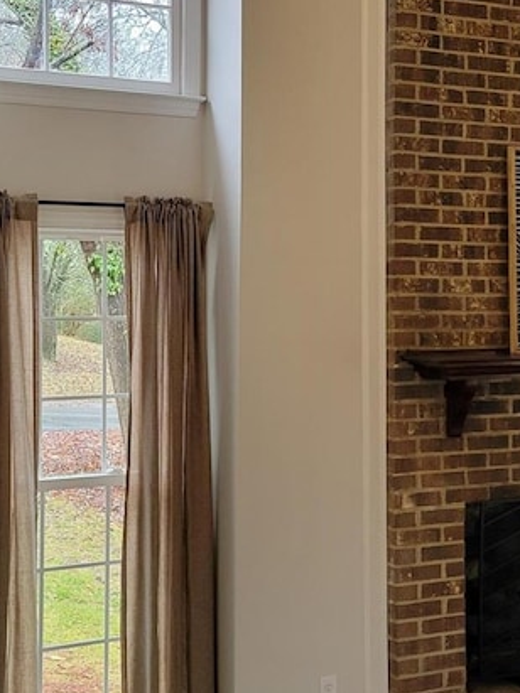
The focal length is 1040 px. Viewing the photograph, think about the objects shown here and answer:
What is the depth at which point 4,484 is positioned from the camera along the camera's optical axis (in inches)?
124

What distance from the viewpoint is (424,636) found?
359 centimetres

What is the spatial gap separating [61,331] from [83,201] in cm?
44

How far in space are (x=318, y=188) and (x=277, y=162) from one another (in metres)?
0.17

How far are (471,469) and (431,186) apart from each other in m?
0.99

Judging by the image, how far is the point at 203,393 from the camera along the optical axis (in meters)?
3.45

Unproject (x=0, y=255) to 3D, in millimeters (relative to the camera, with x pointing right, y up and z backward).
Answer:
(-791, 279, -3132)

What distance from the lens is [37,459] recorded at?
3327mm

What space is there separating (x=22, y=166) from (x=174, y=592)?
1469mm

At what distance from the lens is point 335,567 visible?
140 inches

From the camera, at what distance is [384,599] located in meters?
3.58

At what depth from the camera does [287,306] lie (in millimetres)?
3423

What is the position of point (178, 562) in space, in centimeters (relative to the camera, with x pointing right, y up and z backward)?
(-27, -70, -344)

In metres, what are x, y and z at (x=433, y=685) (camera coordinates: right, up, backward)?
(0.58, -1.14, -3.61)

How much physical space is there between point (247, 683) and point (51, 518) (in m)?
0.83

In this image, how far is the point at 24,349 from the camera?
320 centimetres

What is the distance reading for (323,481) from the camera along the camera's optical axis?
3513mm

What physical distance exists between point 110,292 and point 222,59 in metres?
0.87
